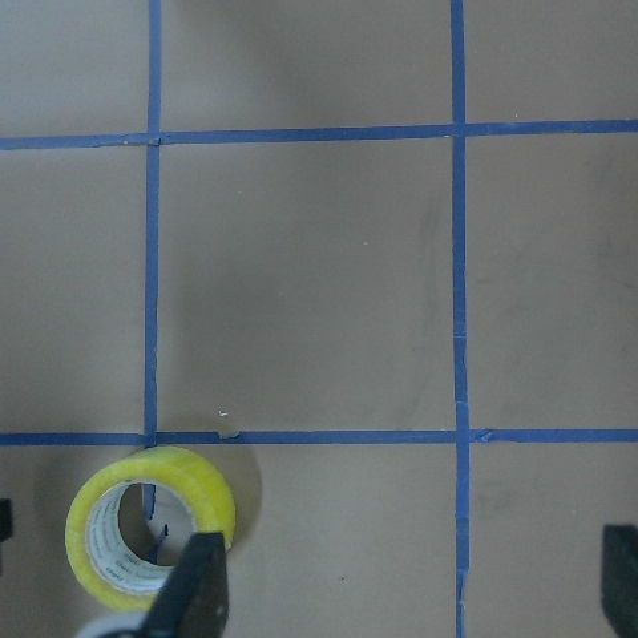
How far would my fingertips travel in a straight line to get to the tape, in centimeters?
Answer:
36.0
